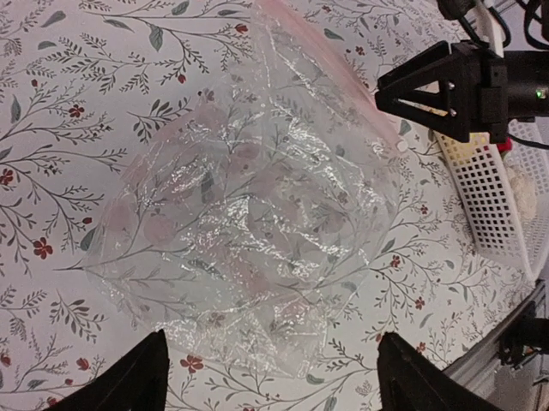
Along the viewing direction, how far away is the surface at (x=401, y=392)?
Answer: 3.0 inches.
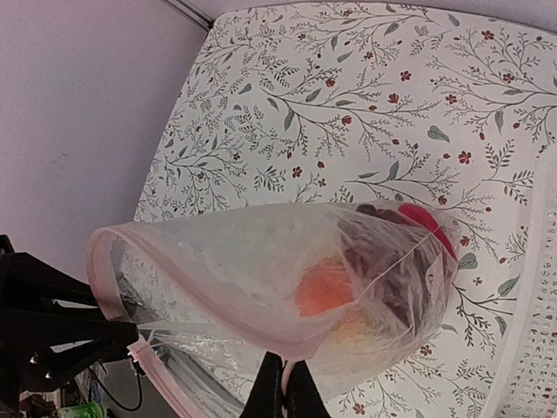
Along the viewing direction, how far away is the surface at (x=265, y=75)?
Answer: 19.7 inches.
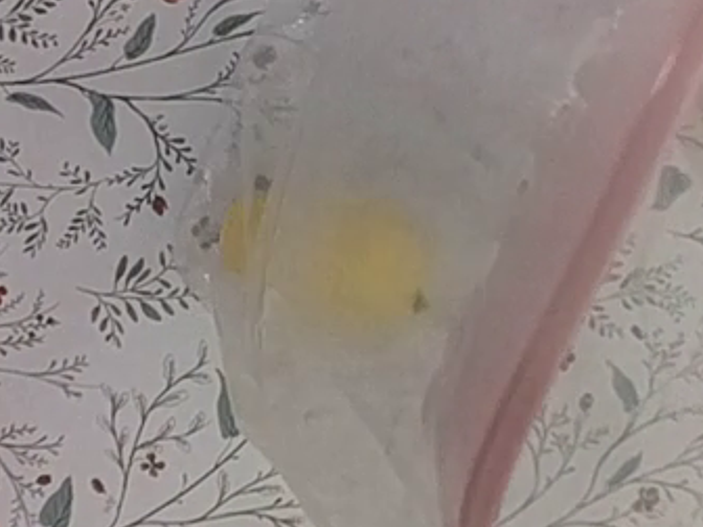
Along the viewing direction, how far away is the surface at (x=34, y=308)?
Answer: 14.4 inches.
